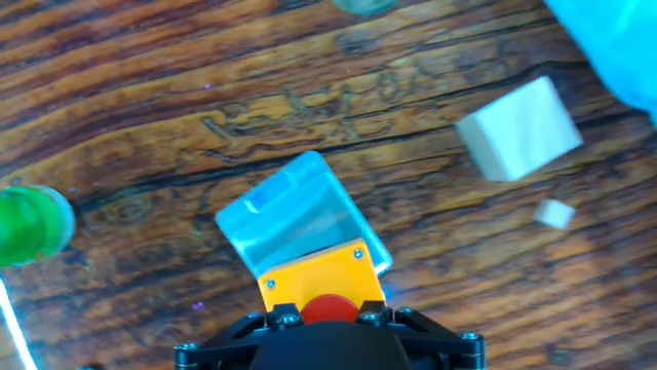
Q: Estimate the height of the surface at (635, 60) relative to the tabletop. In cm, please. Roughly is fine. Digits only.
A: 6
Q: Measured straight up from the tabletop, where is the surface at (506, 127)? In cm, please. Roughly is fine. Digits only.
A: 6
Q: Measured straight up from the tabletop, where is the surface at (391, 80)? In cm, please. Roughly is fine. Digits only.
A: 0
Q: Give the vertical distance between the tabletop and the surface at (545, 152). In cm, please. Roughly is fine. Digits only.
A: 6
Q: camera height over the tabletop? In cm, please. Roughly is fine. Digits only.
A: 42
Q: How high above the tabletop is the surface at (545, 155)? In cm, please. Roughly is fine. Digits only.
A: 6
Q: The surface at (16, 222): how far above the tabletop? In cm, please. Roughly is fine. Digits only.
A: 8
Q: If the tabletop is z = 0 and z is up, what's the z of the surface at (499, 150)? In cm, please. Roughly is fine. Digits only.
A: 6
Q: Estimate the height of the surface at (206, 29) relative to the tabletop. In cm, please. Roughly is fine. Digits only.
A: 0
